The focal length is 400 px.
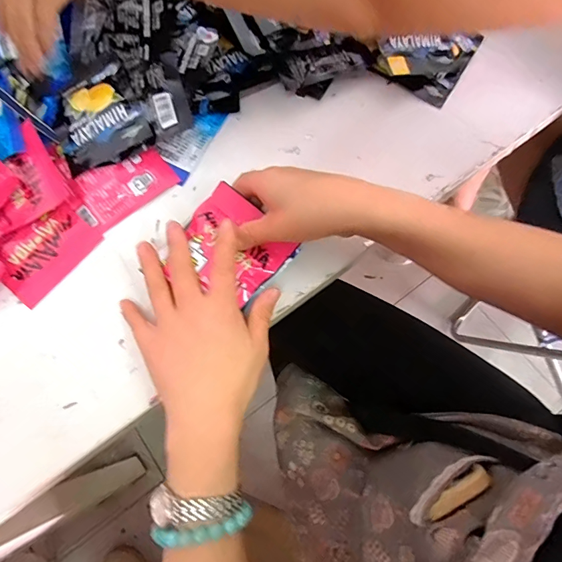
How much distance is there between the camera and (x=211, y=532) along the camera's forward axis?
25.6 centimetres

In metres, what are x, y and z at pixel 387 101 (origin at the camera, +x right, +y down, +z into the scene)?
(0.110, -0.187, 0.417)

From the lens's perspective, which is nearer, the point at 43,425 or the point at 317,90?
the point at 43,425

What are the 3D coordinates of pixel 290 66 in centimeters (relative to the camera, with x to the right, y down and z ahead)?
(0.9, -21.4, 40.0)

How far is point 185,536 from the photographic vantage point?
0.256 m

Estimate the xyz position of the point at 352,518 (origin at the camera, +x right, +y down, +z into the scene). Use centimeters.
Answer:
(7.9, 26.2, 44.3)

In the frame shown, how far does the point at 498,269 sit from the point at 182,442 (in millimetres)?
255

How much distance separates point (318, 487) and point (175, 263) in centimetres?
32.4

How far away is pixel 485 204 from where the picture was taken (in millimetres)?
1207

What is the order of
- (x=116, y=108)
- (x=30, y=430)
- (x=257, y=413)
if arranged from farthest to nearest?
(x=257, y=413) → (x=116, y=108) → (x=30, y=430)

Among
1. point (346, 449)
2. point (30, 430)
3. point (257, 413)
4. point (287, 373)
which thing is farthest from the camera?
point (257, 413)

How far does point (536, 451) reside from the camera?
1.368ft

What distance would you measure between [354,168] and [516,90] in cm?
19.4

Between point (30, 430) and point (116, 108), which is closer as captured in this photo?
point (30, 430)

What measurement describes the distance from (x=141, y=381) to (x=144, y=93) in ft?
0.876

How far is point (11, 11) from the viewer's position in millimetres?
353

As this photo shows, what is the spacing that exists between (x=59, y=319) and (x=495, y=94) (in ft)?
1.574

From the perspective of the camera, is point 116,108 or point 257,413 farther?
point 257,413

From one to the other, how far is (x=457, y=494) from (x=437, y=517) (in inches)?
1.07

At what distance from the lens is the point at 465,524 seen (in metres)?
0.340

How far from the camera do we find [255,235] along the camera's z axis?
31.9cm

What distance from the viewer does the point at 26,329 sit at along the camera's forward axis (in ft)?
1.146

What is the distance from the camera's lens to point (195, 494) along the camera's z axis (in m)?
0.262
